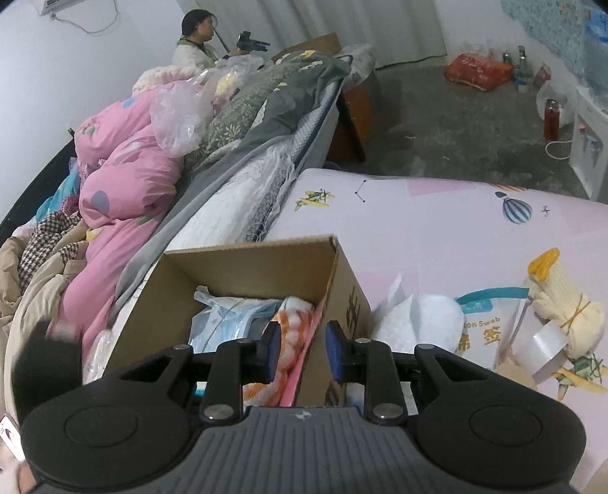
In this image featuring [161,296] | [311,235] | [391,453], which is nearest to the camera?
[391,453]

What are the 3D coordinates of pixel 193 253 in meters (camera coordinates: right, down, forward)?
(-0.113, 0.006, 0.281)

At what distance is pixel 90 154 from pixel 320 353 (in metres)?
0.924

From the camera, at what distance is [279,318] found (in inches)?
10.34

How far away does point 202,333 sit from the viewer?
0.302 meters

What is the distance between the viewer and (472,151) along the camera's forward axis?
1025mm

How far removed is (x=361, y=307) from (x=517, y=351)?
0.139m

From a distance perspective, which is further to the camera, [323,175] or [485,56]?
[485,56]

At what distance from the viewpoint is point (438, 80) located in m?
1.550

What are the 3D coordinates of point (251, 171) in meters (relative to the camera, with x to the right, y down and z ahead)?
(-0.087, -0.126, 0.470)

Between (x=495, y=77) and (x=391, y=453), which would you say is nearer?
(x=391, y=453)

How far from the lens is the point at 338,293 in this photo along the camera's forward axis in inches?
7.80

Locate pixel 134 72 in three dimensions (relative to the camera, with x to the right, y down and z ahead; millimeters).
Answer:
(-1603, -1680, 2039)

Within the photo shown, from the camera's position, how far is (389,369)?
0.074 metres

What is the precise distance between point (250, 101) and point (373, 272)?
0.501 meters

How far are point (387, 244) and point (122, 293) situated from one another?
0.392 meters

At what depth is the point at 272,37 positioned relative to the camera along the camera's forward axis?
2.127 meters

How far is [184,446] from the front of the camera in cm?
4.2

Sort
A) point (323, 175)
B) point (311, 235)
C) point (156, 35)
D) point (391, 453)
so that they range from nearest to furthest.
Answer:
1. point (391, 453)
2. point (311, 235)
3. point (323, 175)
4. point (156, 35)

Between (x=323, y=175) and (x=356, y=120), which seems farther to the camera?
(x=356, y=120)

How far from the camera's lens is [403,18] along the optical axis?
65.50 inches

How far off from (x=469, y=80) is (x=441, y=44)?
759 mm

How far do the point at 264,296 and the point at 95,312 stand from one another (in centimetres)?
28.7
